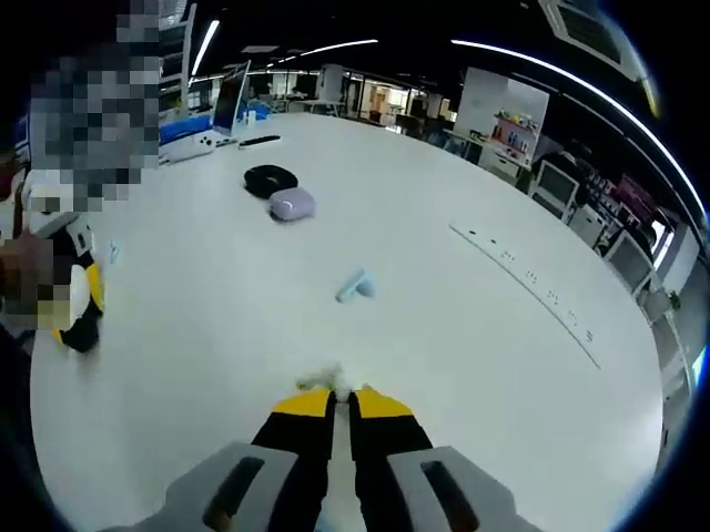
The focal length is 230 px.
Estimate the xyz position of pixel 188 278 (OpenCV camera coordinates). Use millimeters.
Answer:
(-139, -2, 173)

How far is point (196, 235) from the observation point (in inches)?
8.52

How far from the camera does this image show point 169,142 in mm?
646

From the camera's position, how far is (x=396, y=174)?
0.411 metres

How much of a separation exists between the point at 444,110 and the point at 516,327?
5.620 meters

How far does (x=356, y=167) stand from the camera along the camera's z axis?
406mm

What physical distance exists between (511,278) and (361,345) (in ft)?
0.673

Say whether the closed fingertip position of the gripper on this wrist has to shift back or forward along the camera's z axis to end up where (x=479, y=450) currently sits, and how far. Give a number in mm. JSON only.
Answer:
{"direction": "back", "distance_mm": 27}

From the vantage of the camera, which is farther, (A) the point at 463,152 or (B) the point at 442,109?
(B) the point at 442,109

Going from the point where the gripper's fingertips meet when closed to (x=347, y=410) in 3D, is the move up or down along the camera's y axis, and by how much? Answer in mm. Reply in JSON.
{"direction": "down", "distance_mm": 20}

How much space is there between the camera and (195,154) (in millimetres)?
433

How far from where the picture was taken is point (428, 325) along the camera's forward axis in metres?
0.169

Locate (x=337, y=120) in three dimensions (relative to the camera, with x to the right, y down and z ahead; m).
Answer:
(-0.041, -0.828, 0.998)

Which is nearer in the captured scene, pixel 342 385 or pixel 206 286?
pixel 342 385

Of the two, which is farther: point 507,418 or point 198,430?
point 507,418

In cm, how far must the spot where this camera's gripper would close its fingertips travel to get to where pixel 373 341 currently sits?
3.2

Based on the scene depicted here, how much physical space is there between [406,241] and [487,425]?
195mm

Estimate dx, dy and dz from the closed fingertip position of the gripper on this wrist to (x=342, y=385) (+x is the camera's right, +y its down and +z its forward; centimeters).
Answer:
(-1.3, 0.7, 0.2)

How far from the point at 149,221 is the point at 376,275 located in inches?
12.23

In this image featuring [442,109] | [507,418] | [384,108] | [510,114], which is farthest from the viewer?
[384,108]

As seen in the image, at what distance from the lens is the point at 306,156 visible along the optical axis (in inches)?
17.16

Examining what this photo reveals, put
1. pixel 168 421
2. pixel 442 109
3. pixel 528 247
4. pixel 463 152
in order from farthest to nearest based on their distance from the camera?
pixel 442 109 > pixel 463 152 > pixel 528 247 > pixel 168 421

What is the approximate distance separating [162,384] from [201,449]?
2.03 inches

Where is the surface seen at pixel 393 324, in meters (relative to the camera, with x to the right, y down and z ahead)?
(0.035, 0.032, 0.167)

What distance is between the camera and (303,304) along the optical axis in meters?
0.171

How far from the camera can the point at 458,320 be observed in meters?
0.175

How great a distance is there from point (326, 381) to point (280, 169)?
0.288 m
